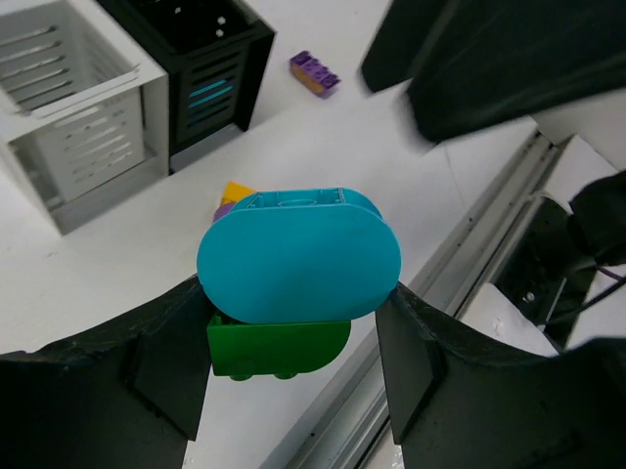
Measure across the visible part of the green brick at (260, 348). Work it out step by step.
Actual size ≈ 4.3 cm
Endpoints: (209, 346), (338, 353)
Apparent size = √((338 − 209)² + (353 − 346)²) = 129 px
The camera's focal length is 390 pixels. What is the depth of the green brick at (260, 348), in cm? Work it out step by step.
Depth = focal length × actual size / apparent size = 390 × 4.3 / 129 = 13.0 cm
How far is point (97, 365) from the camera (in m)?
0.064
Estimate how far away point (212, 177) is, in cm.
39.1
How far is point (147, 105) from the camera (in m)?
0.286
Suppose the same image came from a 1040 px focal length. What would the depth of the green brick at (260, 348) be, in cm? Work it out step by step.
Depth = focal length × actual size / apparent size = 1040 × 4.3 / 129 = 34.7 cm
